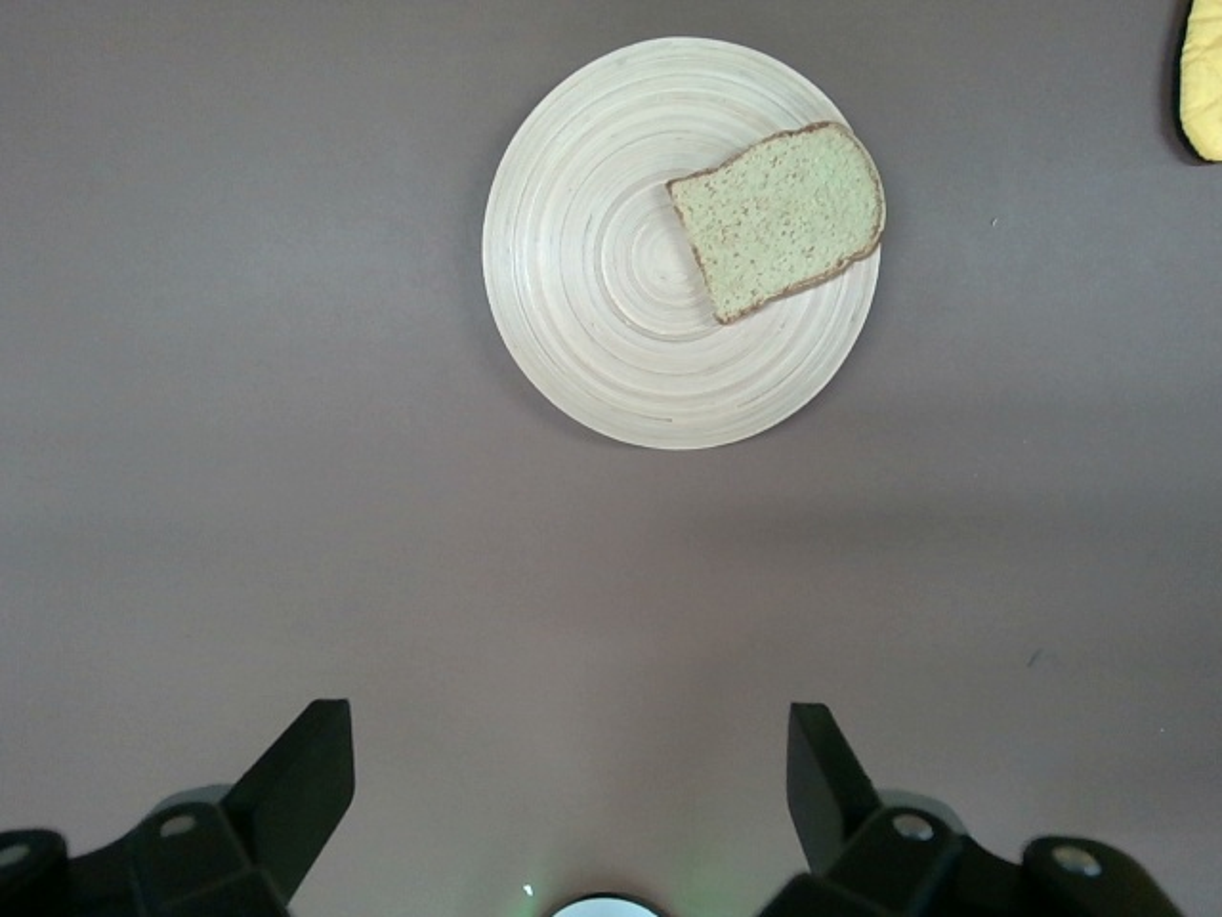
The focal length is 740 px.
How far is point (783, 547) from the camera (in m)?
0.641
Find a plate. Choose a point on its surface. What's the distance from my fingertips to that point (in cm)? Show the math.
Where the fingertips would meet: pixel (570, 746), depth: about 16.4 cm
Plate: pixel (592, 276), depth: about 59.1 cm
Forward = object depth - fingertip depth = 59.1 - 16.4 = 42.7 cm
Right of the fingertips: about -0.9 cm
Down from the fingertips: about -21.4 cm
Distance = sqrt(forward^2 + right^2 + down^2) = sqrt(42.7^2 + (-0.9)^2 + (-21.4)^2) = 47.8 cm
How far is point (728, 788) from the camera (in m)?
0.686
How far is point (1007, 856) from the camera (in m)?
0.692
